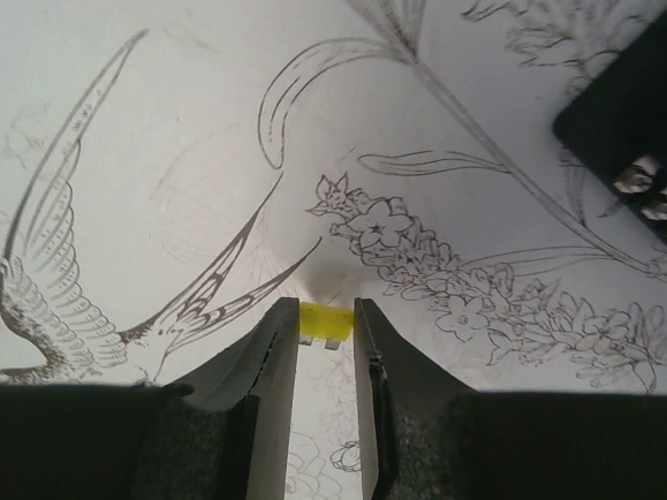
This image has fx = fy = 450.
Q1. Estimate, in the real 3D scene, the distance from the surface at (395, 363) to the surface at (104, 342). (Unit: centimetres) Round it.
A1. About 13 cm.

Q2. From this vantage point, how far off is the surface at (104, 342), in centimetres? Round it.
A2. About 18 cm.

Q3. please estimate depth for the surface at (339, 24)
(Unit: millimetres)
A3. About 121 mm.

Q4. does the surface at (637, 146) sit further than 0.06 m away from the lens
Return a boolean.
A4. True

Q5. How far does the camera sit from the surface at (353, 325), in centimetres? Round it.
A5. About 15 cm.

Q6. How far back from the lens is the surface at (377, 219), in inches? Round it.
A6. About 6 in.

